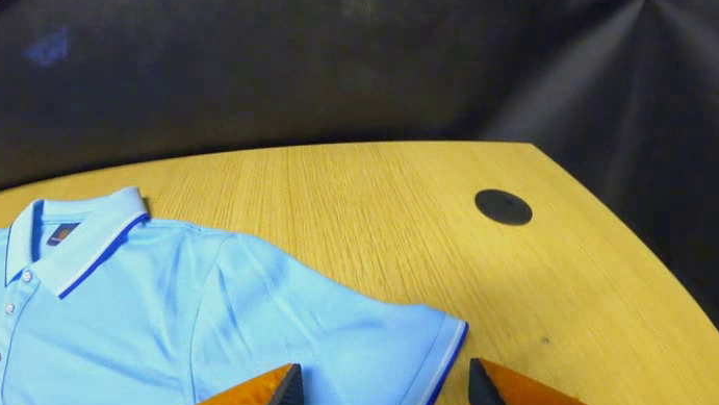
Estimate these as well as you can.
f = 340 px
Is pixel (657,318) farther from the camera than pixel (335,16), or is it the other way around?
pixel (335,16)
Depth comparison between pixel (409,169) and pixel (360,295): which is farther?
pixel (409,169)
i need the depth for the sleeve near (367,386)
13.7 cm
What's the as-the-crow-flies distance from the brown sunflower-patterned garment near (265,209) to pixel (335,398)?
brown sunflower-patterned garment not found
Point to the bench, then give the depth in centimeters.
(367,199), 27.8 cm
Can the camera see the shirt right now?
yes
